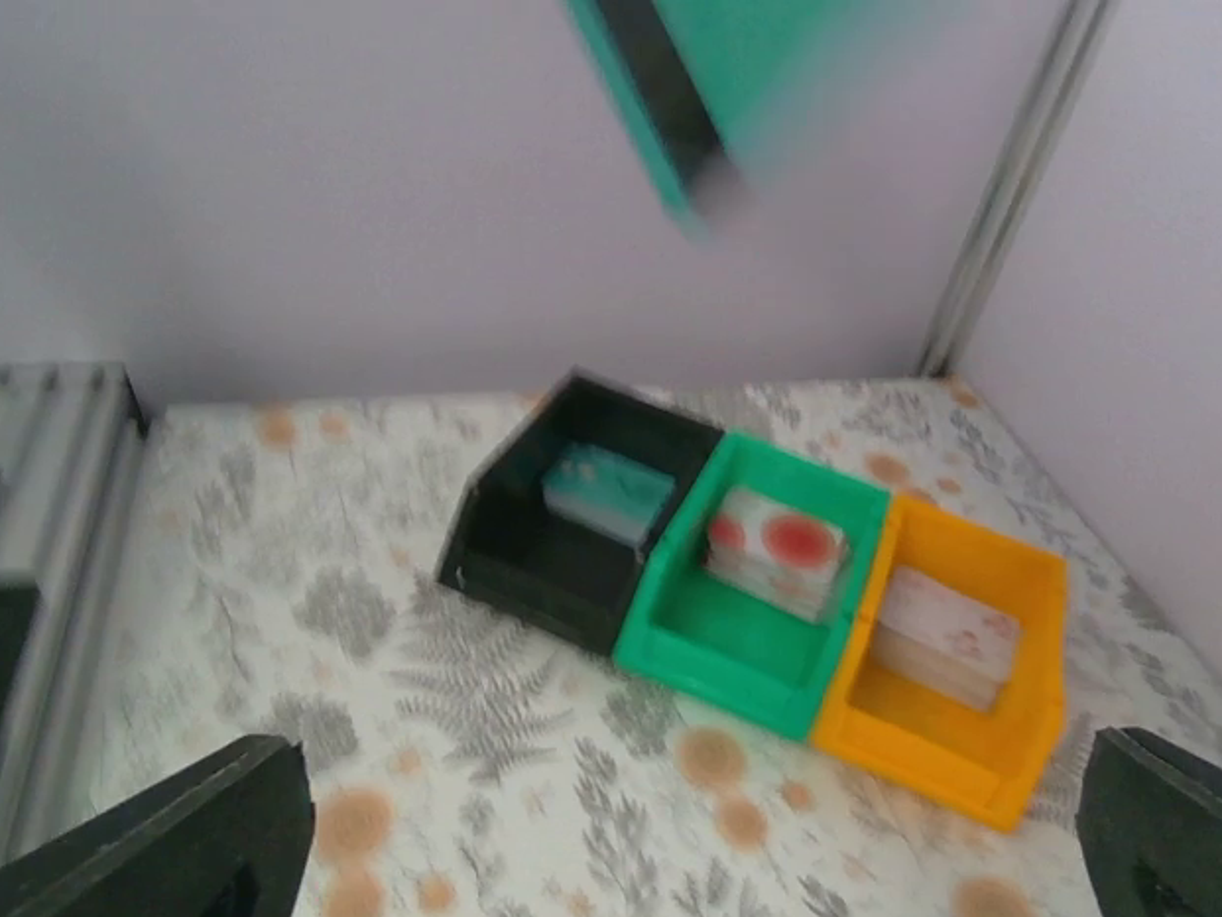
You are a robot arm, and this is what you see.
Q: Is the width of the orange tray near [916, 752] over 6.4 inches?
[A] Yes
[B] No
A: [B] No
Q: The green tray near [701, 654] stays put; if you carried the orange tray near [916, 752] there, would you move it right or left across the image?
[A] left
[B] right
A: [A] left
